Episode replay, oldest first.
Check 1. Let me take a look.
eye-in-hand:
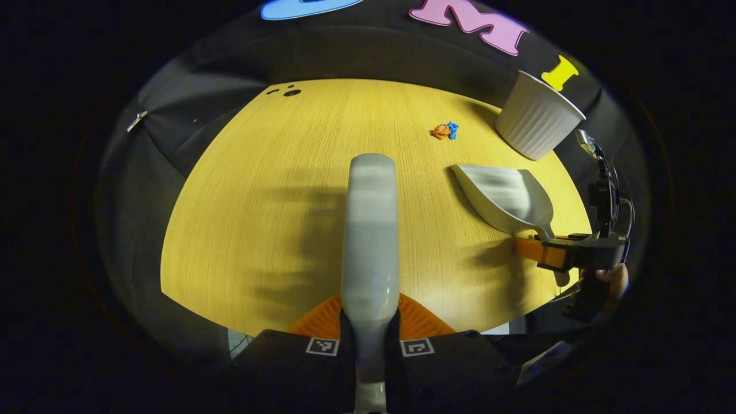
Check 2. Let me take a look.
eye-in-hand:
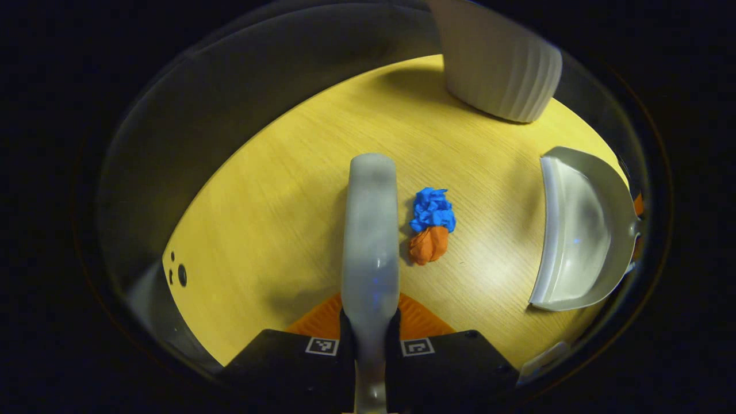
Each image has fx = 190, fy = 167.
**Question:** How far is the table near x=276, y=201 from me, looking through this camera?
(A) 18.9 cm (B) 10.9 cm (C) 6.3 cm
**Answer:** A

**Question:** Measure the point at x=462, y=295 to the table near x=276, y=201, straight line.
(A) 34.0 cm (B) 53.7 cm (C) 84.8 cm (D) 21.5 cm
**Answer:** D

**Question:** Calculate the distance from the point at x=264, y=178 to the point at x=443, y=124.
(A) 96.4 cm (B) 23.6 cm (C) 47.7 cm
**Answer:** B

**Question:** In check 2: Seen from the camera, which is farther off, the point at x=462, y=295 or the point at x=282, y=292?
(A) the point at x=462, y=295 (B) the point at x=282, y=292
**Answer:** B

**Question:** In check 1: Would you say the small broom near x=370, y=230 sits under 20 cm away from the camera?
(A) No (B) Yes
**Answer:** B

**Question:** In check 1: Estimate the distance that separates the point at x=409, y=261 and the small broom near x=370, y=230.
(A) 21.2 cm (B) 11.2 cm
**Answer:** B

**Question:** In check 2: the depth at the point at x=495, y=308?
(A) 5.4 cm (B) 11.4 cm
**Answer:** B

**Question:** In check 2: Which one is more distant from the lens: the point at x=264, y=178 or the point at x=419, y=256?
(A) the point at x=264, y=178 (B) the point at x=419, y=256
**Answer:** A

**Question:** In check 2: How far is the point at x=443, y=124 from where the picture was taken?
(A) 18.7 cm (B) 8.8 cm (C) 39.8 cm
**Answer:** A

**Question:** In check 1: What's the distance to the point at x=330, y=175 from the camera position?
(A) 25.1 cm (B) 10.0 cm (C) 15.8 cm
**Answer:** A

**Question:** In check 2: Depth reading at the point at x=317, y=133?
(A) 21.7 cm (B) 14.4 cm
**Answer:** A

